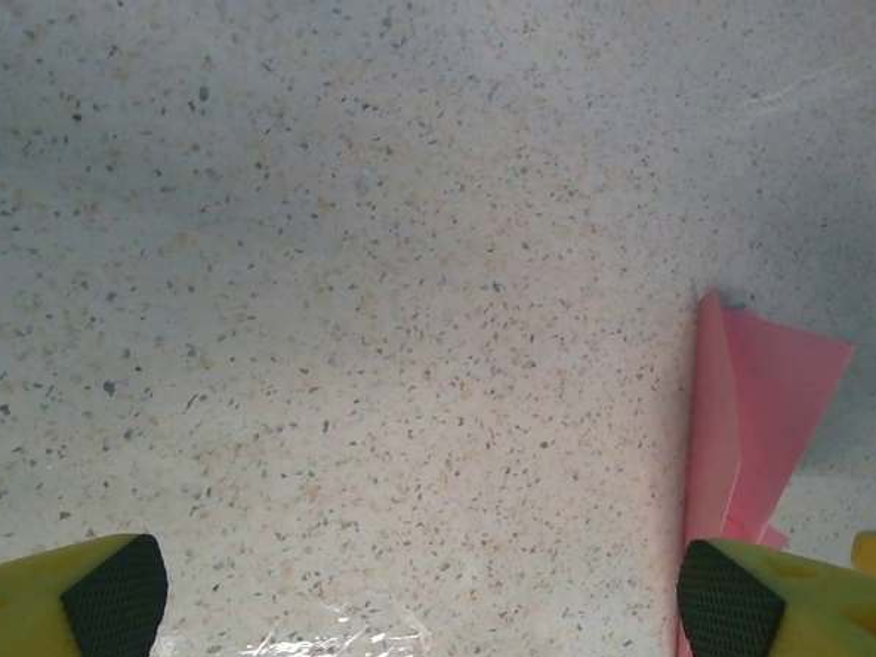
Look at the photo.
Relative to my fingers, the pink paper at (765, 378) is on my right.
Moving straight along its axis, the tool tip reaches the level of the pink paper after 20.8 centimeters.
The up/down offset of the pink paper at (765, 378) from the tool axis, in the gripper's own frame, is 8.0 centimeters down.
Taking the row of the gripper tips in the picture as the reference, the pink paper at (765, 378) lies above it.
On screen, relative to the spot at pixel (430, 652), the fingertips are higher.
